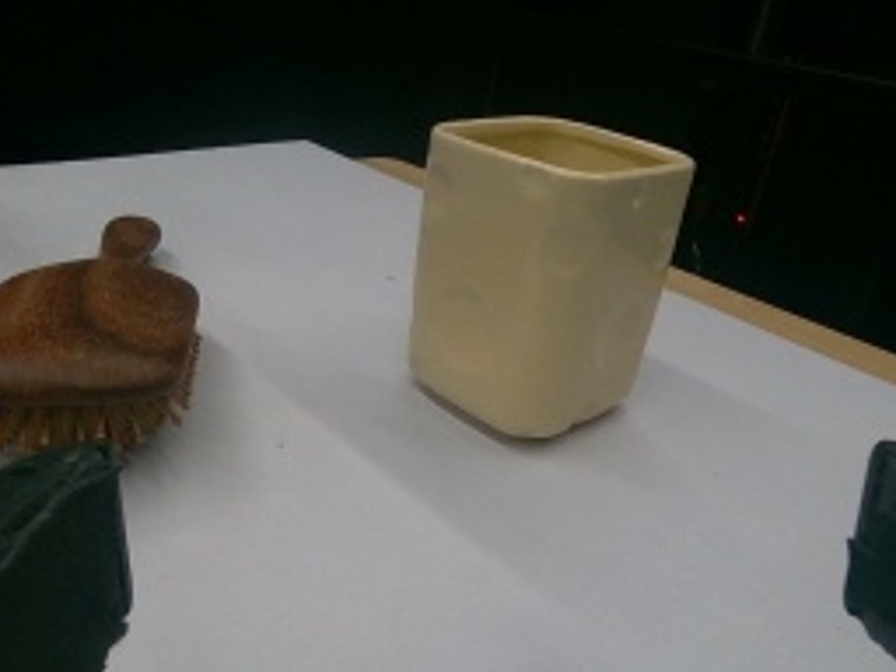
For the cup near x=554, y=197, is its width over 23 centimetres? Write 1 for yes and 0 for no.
0
